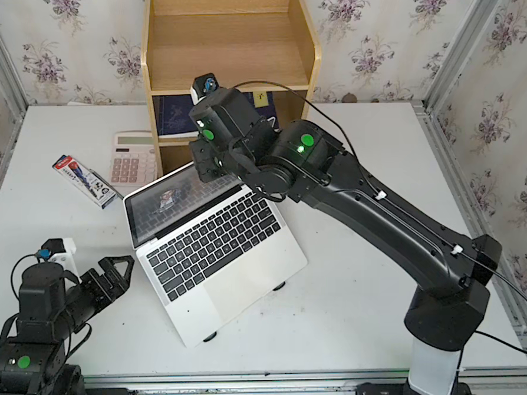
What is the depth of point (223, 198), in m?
0.892
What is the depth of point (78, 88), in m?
1.232
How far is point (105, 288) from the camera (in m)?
0.693
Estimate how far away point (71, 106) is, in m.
1.249
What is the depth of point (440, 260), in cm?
44.1
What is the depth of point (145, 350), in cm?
91.6
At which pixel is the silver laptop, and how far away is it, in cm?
(207, 252), 85.7 cm
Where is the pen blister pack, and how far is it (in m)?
(88, 181), 1.043 m
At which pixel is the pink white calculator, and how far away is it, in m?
(133, 156), 1.075 m
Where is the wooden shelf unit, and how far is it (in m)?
(258, 37), 0.918 m
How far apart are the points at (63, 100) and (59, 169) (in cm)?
26.6
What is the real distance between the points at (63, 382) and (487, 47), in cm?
114.7
